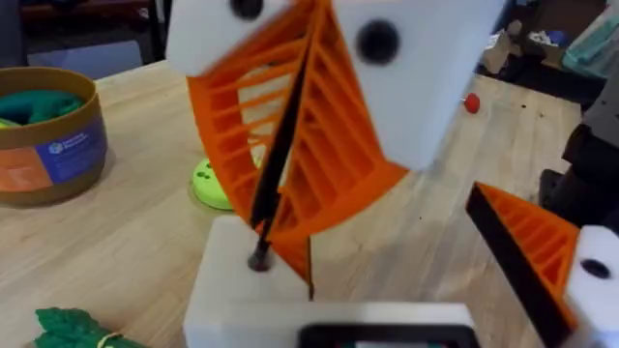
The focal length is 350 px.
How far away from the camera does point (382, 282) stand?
34.5 cm

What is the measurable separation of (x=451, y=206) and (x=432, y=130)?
1.273ft

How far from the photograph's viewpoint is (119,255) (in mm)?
331

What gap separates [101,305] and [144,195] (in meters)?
0.138

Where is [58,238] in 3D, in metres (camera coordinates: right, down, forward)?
(-0.238, 0.058, 0.338)

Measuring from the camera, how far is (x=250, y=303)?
0.349ft

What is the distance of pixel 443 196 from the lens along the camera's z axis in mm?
465

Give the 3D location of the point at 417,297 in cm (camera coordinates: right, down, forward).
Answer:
(10.6, 11.4, 33.7)

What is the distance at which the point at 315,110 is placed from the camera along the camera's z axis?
0.397ft

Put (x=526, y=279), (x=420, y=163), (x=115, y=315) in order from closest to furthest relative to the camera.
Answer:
(x=420, y=163)
(x=526, y=279)
(x=115, y=315)

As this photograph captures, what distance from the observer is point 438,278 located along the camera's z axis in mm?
357

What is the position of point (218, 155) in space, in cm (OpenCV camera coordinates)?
(-3.7, -0.9, 14.6)

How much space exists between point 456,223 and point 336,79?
367 mm

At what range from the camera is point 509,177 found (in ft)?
1.718

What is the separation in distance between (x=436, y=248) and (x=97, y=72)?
148.5 cm

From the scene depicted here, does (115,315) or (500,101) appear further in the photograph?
(500,101)

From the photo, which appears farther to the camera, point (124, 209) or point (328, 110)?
point (124, 209)

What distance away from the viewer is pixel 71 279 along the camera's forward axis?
0.305 metres

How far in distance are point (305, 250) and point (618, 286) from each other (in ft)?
0.383

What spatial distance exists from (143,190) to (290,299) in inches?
13.23

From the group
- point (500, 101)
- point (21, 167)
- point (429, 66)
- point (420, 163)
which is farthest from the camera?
point (500, 101)

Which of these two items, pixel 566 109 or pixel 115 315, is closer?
pixel 115 315

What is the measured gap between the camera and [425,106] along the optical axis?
77 millimetres
